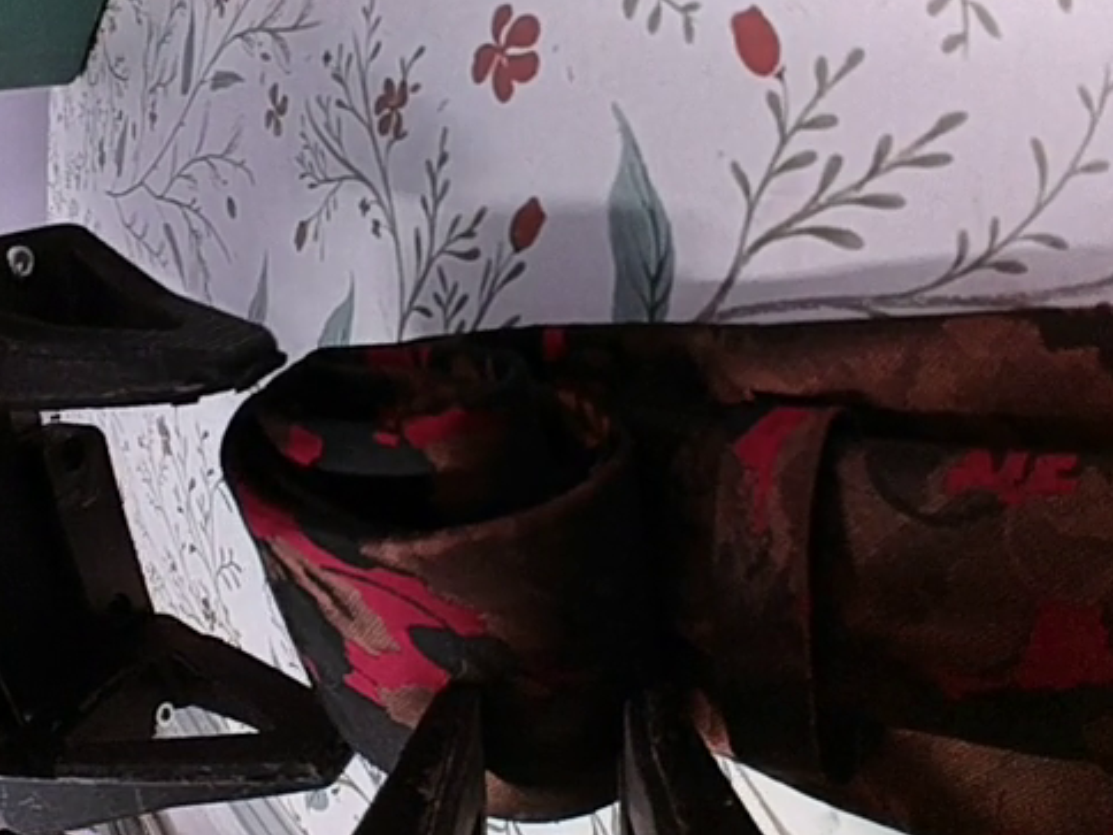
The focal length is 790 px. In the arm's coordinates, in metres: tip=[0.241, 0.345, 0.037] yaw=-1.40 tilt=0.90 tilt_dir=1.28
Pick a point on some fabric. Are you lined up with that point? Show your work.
Fabric: at (948, 562)
Where the gripper would land if it went straight down: (553, 716)
Gap right in the image ~ 0.045 m
Gap up in the image ~ 0.031 m
Image right, in the arm's axes = (cos(yaw), sin(yaw)) = (cos(-1.40), sin(-1.40)) = (0.170, -0.985)
Image up, in the arm's axes = (-sin(yaw), cos(yaw)) = (0.985, 0.170)
Move = gap right * image right + gap up * image up = 0.045 * (0.170, -0.985) + 0.031 * (0.985, 0.170) = (0.038, -0.039) m
Target = tip + move = (0.241, 0.345) + (0.038, -0.039) = (0.279, 0.306) m
Length of the move = sqrt(0.038**2 + (-0.039)**2) = 0.054 m
Lined up (within 0.02 m)? 0.054 >= 0.02, so no
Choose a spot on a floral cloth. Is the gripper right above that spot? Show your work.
Floral cloth: at (470, 49)
Where the gripper would land if it went straight down: (553, 716)
Gap right in the image ~ -0.043 m
Gap up in the image ~ 0.096 m
Image right, in the arm's axes = (cos(yaw), sin(yaw)) = (cos(-1.40), sin(-1.40)) = (0.170, -0.985)
Image up, in the arm's axes = (-sin(yaw), cos(yaw)) = (0.985, 0.170)
Move = gap right * image right + gap up * image up = -0.043 * (0.170, -0.985) + 0.096 * (0.985, 0.170) = (0.087, 0.059) m
Target = tip + move = (0.241, 0.345) + (0.087, 0.059) = (0.328, 0.404) m
Length of the move = sqrt(0.087**2 + 0.059**2) = 0.105 m
Lined up (within 0.02 m)? 0.105 >= 0.02, so no
